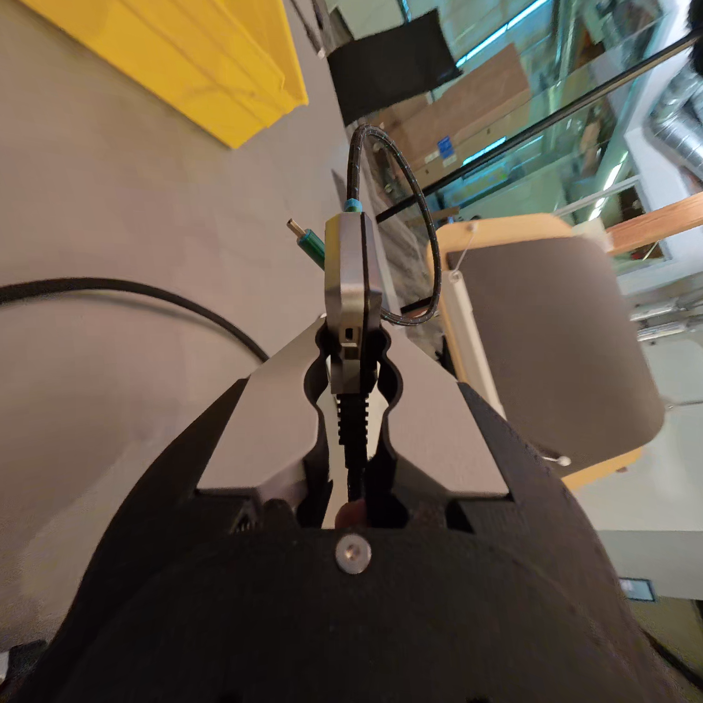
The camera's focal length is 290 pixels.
From where the picture was taken, the surface at [319, 279] is about 0.432 metres away.
From where the picture was taken, the surface at [601, 50] is about 3.698 metres away.
From where the picture was taken, the HDMI switch located at [352, 300] is about 0.099 metres away.
From where the picture was taken, the tabletop located at [114, 213] is about 0.215 metres away.
From where the picture was taken, the surface at [623, 183] is about 3.134 metres away.
